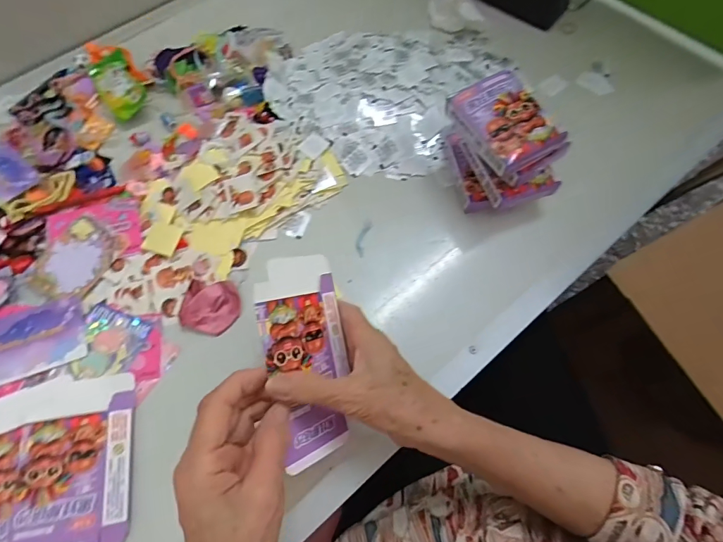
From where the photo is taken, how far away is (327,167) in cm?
43.9

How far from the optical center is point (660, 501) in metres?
0.27

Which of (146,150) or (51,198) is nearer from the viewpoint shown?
(51,198)

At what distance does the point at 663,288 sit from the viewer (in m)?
0.34

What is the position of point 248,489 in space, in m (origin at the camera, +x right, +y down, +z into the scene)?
(-0.064, 0.124, 0.227)

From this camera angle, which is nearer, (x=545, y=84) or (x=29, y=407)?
(x=29, y=407)

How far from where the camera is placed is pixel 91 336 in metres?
0.37

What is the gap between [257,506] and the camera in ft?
0.73

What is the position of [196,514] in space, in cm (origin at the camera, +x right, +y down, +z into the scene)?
(-8.8, 13.0, 21.3)

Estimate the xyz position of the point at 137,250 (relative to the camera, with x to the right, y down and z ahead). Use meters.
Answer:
(-0.225, -0.020, 0.403)

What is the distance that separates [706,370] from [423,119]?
342 mm

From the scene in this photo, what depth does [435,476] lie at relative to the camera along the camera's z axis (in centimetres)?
39.1

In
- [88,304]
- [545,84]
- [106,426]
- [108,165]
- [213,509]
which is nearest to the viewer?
[213,509]

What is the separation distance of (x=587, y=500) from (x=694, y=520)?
0.231 feet

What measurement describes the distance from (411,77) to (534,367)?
14.32 inches

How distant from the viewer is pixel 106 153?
0.46m

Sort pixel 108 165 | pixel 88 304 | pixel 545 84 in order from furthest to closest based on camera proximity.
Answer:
pixel 545 84 > pixel 108 165 > pixel 88 304

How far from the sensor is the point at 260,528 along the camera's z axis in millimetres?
219

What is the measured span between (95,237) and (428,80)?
393mm

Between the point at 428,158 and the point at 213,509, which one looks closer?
the point at 213,509

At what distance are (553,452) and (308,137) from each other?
1.233ft

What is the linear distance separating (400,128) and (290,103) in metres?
0.13

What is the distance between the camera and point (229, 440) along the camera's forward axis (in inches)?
10.38
